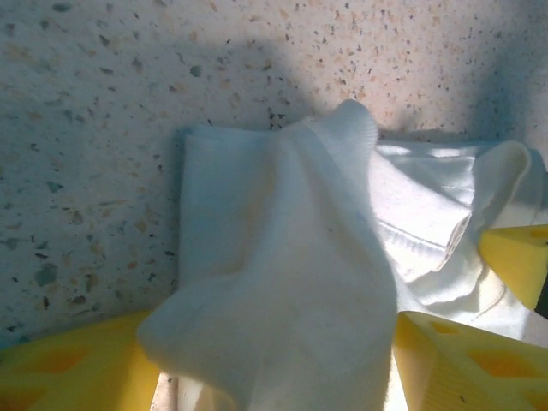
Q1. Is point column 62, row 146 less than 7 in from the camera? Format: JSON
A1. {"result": true}

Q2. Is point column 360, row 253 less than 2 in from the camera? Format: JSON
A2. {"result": false}

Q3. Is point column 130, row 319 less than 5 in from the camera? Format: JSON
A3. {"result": true}

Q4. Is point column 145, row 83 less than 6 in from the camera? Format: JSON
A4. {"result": true}

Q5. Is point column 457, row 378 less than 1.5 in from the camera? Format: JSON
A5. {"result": false}

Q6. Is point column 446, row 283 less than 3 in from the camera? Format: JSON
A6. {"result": false}

